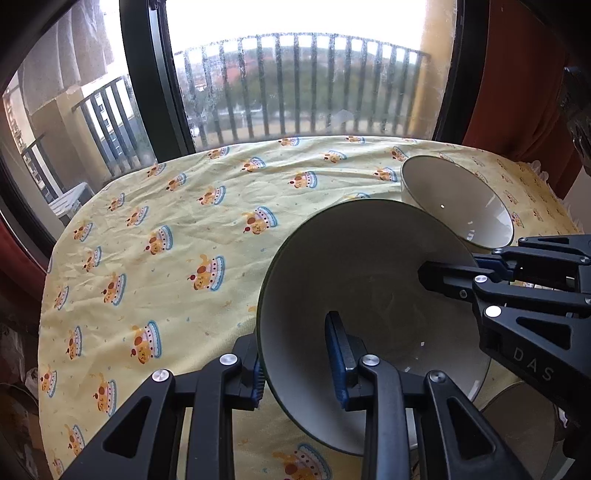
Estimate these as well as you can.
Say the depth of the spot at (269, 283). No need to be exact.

around 10 centimetres

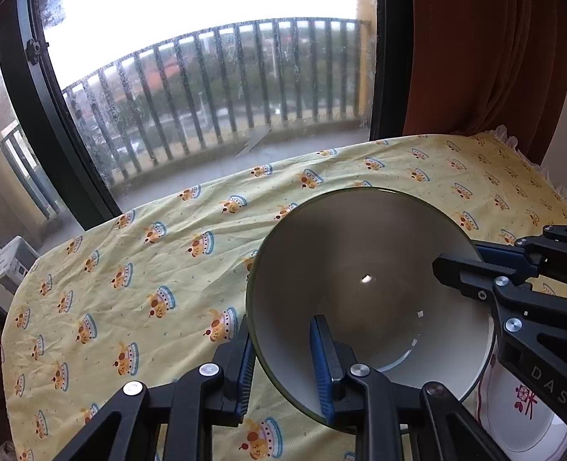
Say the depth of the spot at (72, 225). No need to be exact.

around 46 centimetres

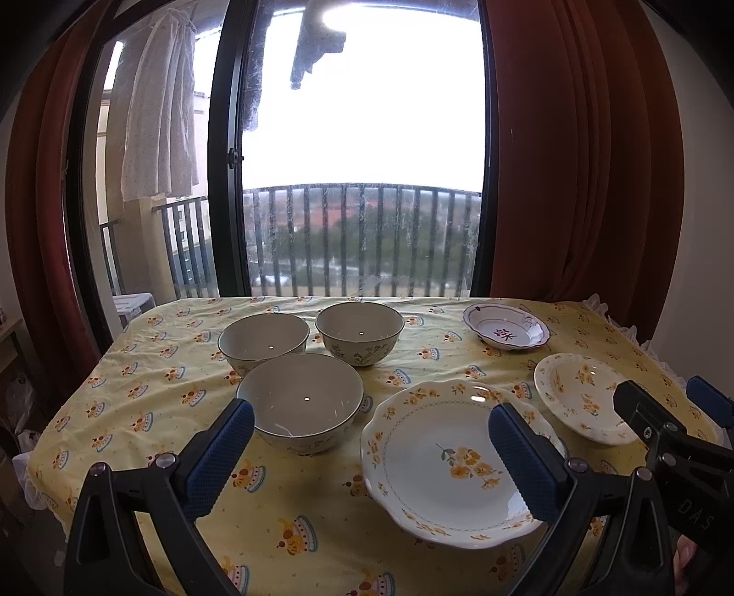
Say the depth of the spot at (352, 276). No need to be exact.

around 79 centimetres

